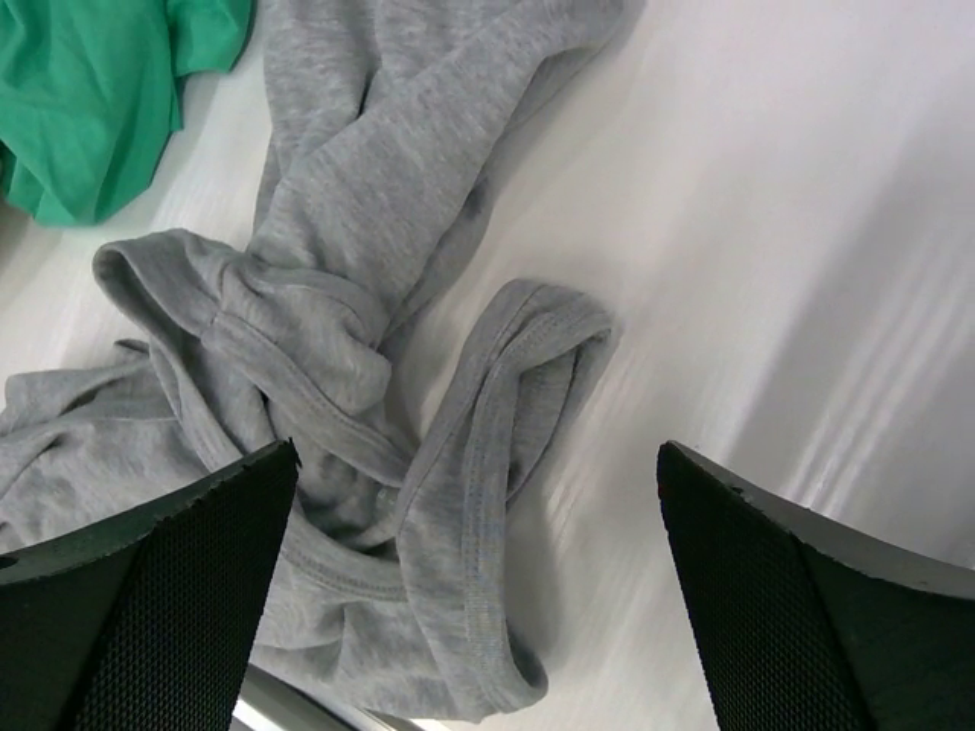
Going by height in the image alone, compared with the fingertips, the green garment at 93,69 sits higher.
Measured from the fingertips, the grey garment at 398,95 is 13.5 cm away.
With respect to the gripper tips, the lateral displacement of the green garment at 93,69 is 16.1 cm to the left.
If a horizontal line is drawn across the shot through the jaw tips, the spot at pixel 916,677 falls below it.
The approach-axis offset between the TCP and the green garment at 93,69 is 17.6 cm.
